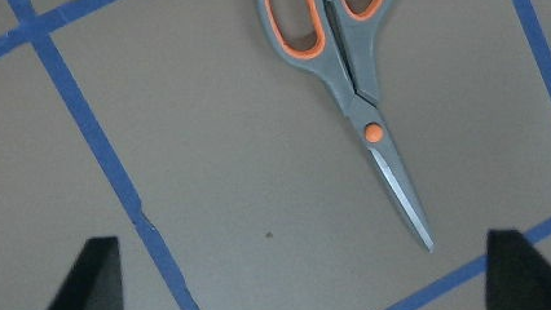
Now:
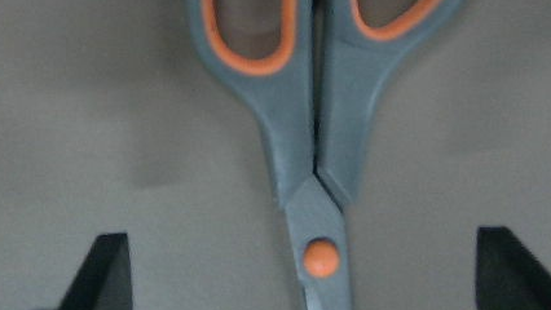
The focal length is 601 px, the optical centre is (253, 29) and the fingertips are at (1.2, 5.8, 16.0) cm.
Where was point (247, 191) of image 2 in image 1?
[326, 114]
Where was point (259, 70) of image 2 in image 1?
[312, 54]
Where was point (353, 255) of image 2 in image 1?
[389, 126]
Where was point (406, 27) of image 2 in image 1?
[375, 8]
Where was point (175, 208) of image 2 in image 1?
[293, 135]
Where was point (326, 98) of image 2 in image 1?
[349, 56]
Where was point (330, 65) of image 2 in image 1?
[345, 40]
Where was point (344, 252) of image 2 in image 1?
[384, 126]
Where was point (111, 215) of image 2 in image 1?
[264, 148]
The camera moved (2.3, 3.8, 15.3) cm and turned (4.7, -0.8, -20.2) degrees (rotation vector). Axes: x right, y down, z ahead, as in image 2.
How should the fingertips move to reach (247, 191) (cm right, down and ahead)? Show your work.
Same point in image 1: (326, 114)
Lens distortion: small
With the camera's turn undone = (326, 114) rotated by (-4.7, 0.8, 20.2) degrees = (292, 186)
Parallax in x = 292 - 247 = 45 px
Pixels from centre = 292 - 253 = 39 px
Depth = (focal length × move right - pixels from centre × move ahead) / parallax = (601 × 2.3 - 39 × 15.3) / 45 = (1382.3 - 596.7) / 45 = 785.6 / 45 = 17.5 cm
Right of the camera = (x - centre x) × depth / focal length = (247 - 253) × 17.5 / 601 = -0.2 cm
Down from the camera = (y - centre y) × depth / focal length = (191 - 29) × 17.5 / 601 = 4.7 cm
Offset = (right, down, depth) - fingertips = (-0.2, 4.7, 17.5) - (1.2, 5.8, 16.0) = (-1.4, -1.1, 1.5) cm
Would the fingertips close on that exact spot? maybe
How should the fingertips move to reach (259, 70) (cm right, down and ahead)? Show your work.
Same point in image 1: (312, 54)
Lens distortion: small
With the camera's turn undone = (312, 54) rotated by (-4.7, 0.8, 20.2) degrees = (300, 123)
Parallax in y = 123 - 70 = 53 px
Pixels from centre = 123 - 29 = 94 px
Depth = (focal length × move down - pixels from centre × move ahead) / parallax = (601 × 3.8 - 94 × 15.3) / 53 = (2283.8 - 1438.2) / 53 = 845.6 / 53 = 16.0 cm
Right of the camera = (x - centre x) × depth / focal length = (259 - 253) × 16.0 / 601 = 0.2 cm
Down from the camera = (y - centre y) × depth / focal length = (70 - 29) × 16.0 / 601 = 1.1 cm
Offset = (right, down, depth) - fingertips = (0.2, 1.1, 16.0) - (1.2, 5.8, 16.0) = (-1.0, -4.7, 0.0) cm
Would the fingertips close on that exact spot? no
